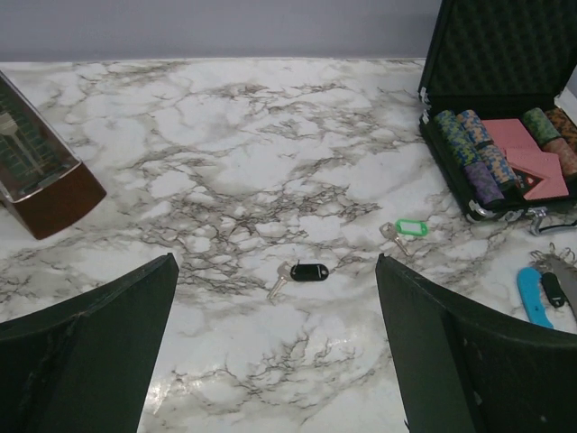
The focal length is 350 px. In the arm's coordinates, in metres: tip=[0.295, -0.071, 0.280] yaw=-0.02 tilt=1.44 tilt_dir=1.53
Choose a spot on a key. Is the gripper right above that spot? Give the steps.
Key: pixel (283, 270)
Going straight down, the gripper lands at: (242, 370)
Error right in the picture ≈ 0.042 m
Error up in the picture ≈ 0.116 m
Picture right, in the arm's axes = (cos(yaw), sin(yaw)) = (cos(-0.02), sin(-0.02)) = (1.000, -0.020)
Picture up, in the arm's axes = (-sin(yaw), cos(yaw)) = (0.020, 1.000)
Move = error right · picture right + error up · picture up = 0.042 · (1.000, -0.020) + 0.116 · (0.020, 1.000) = (0.044, 0.115) m
Target = tip + move = (0.295, -0.071) + (0.044, 0.115) = (0.339, 0.044) m
Distance to move = √(0.044² + 0.115²) = 0.123 m
Lined up (within 0.02 m)? 0.123 ≥ 0.02, so no
